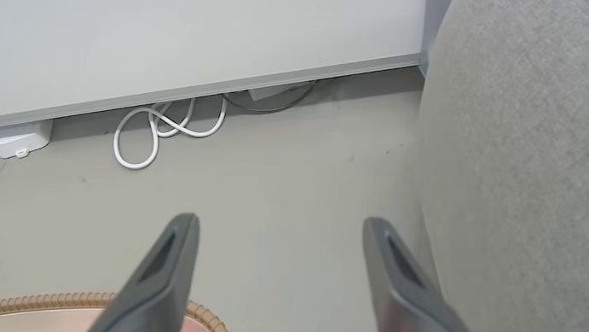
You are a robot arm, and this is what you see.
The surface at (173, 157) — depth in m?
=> Roughly 0.669 metres.
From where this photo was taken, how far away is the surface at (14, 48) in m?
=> Roughly 0.602 metres.
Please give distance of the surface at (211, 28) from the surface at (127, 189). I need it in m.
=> Roughly 0.269 metres.
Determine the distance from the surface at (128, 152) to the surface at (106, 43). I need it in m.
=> Roughly 0.175 metres.
